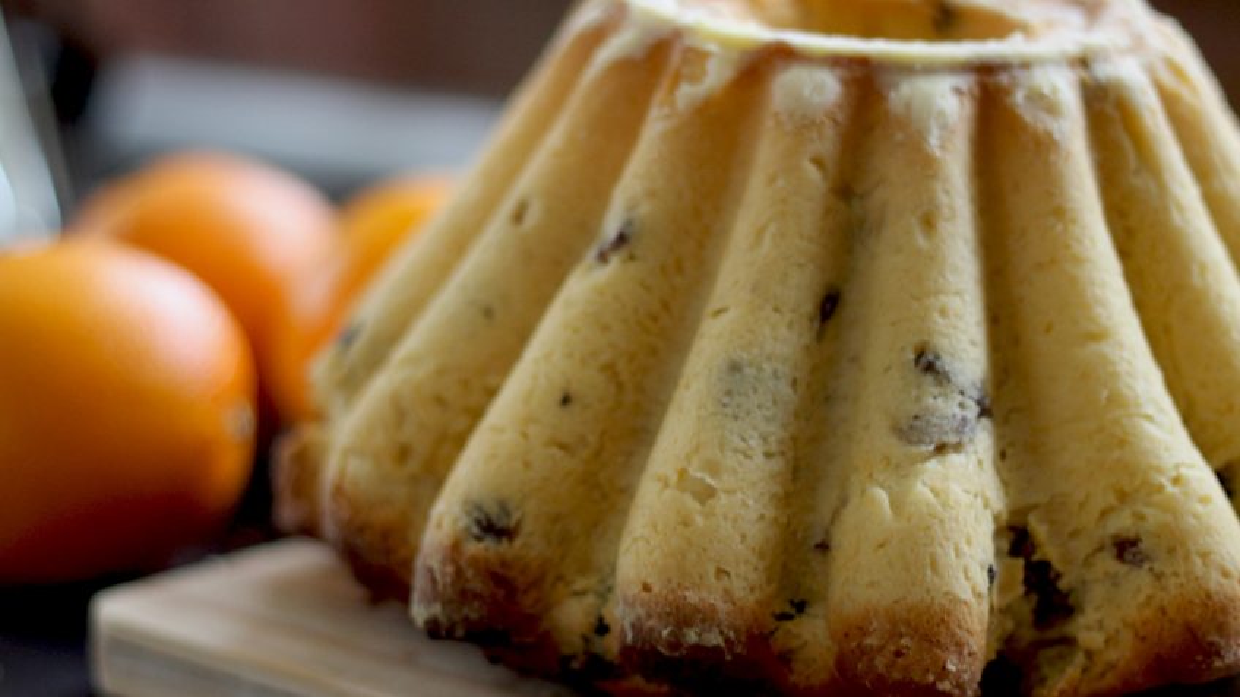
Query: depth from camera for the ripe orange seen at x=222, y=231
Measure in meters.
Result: about 0.775 meters
